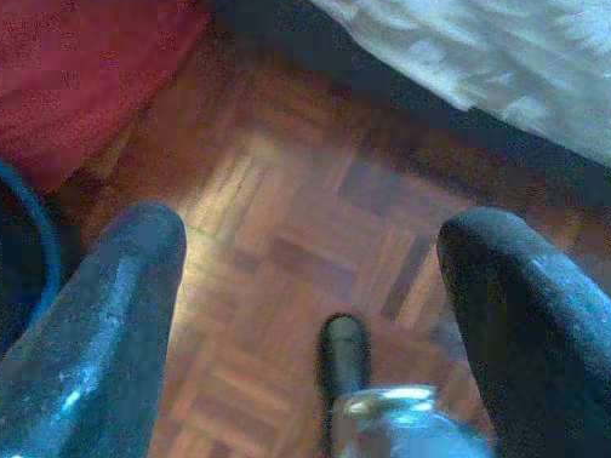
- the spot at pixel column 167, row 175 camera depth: 67 cm
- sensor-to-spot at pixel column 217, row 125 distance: 66 cm
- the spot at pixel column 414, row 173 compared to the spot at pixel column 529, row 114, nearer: The spot at pixel column 529, row 114
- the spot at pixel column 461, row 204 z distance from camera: 66 cm
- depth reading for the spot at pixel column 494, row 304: 8 cm
